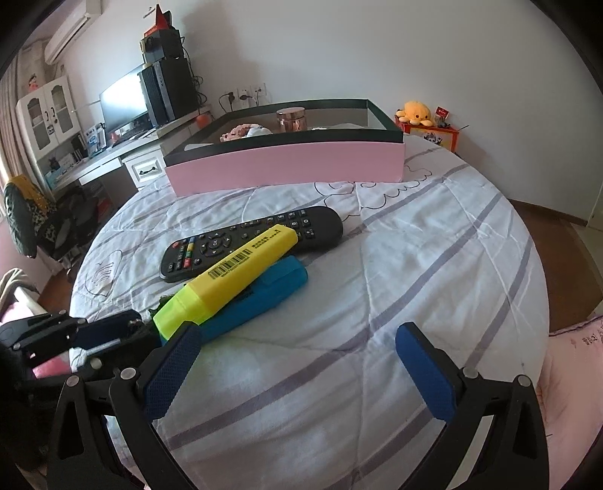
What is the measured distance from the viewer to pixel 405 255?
15.0cm

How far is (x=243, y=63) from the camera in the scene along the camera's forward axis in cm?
92.3

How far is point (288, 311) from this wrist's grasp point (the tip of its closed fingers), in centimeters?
0.9

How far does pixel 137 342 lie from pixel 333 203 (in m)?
0.189

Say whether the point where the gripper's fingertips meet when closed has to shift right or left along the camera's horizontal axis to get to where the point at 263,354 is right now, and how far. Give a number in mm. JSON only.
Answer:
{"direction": "left", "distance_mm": 19}

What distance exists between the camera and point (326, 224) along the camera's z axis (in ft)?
0.556

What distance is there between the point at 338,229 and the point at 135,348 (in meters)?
0.156

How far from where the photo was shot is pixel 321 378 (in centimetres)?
10.3

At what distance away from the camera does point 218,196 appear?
24.3 centimetres

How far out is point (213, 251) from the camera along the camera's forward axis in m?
0.165

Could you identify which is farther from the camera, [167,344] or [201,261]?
[201,261]

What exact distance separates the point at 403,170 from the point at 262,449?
28.3cm

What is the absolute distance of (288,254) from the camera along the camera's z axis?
163mm

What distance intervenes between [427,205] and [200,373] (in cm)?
22.1

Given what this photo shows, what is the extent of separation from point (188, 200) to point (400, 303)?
0.797ft

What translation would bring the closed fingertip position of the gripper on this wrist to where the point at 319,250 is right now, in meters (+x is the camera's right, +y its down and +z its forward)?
(0.015, -0.042, 0.036)

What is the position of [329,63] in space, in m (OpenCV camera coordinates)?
(0.171, -1.022, 0.891)

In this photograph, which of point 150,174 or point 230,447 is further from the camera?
point 150,174

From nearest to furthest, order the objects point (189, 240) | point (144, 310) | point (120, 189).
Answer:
point (144, 310), point (189, 240), point (120, 189)

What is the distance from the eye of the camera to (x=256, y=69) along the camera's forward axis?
3.124 ft

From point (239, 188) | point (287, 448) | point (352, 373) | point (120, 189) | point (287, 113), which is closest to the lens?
point (287, 448)

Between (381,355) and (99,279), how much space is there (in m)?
0.257

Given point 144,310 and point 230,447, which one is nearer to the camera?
point 230,447

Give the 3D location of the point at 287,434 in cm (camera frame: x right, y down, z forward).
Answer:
(-0.4, 8.0, 8.3)

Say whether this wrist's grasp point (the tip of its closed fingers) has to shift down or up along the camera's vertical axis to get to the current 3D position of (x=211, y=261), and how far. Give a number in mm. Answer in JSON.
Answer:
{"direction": "up", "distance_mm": 35}

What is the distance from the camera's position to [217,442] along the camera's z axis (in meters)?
0.081

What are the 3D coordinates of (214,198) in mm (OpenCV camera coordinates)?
(-91, -66, 240)
